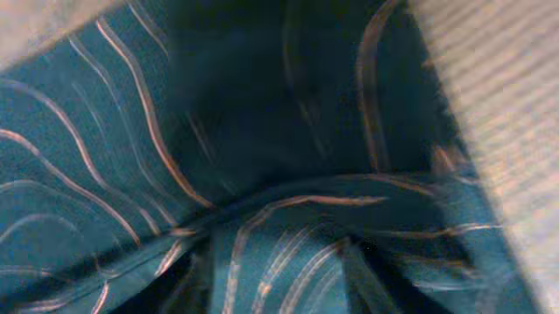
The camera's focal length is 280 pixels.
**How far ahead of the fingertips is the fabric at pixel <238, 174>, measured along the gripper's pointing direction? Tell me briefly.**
About 1.6cm, forward only.

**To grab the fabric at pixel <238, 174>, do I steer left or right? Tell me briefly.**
Looks like left.

